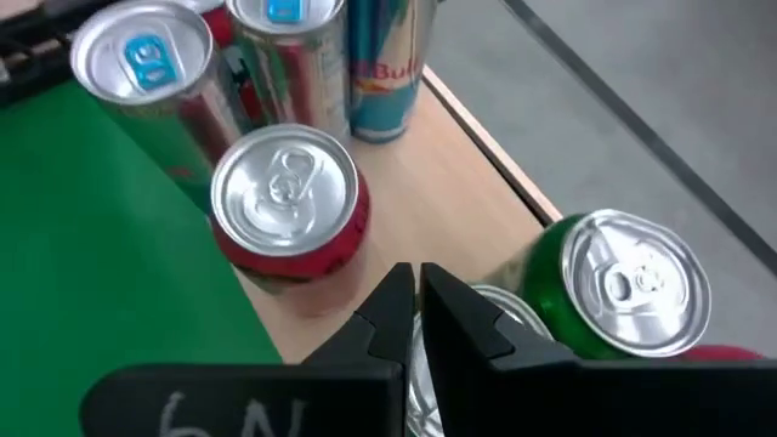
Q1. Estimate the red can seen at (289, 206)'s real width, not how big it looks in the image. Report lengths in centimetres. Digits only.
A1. 5.7

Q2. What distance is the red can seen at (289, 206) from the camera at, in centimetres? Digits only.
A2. 14.3

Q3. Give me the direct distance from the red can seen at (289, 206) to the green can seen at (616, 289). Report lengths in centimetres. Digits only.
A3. 12.2

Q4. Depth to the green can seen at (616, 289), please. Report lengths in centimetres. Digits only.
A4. 14.2

